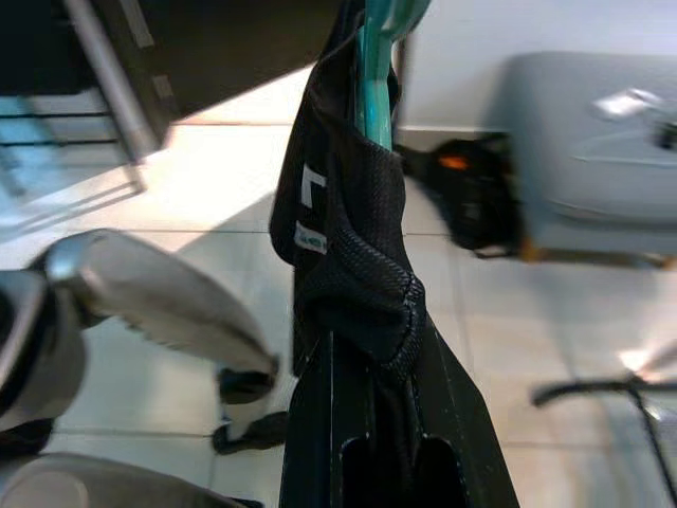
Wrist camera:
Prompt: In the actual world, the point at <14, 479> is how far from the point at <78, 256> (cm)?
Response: roughly 18.0 cm

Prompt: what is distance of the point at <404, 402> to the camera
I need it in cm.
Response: roughly 6.6 cm

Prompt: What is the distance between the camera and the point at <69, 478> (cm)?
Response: roughly 29.1 cm

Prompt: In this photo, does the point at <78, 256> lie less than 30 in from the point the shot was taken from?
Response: yes

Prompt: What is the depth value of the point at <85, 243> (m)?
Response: roughly 0.392 m

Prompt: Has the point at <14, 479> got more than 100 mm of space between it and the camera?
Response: yes

